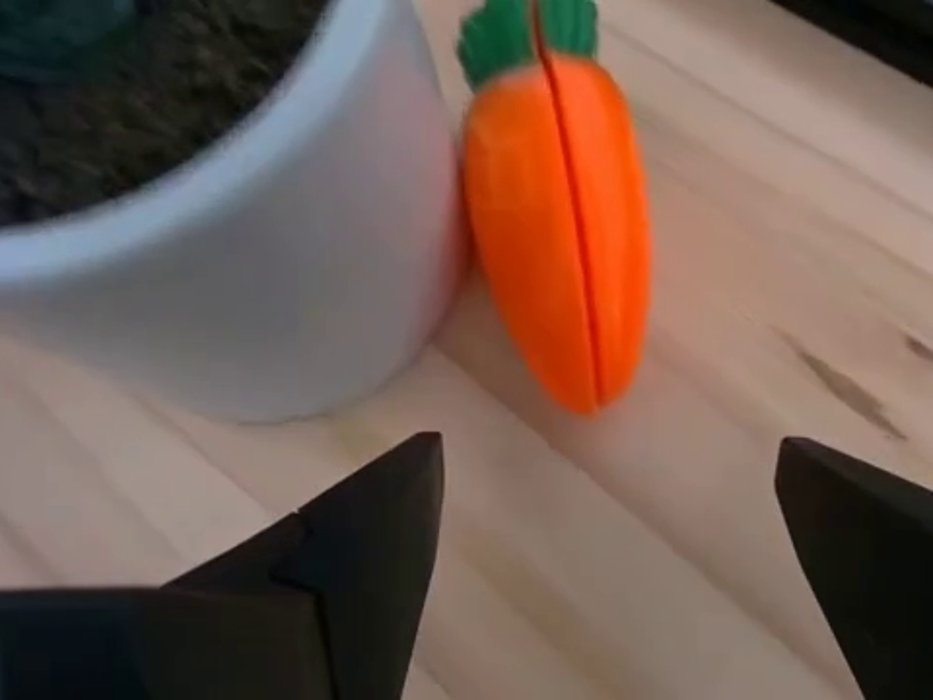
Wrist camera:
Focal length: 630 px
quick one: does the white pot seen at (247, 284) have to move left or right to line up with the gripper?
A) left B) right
B
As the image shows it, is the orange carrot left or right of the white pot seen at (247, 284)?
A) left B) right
B
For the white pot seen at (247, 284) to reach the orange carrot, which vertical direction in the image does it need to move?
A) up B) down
A
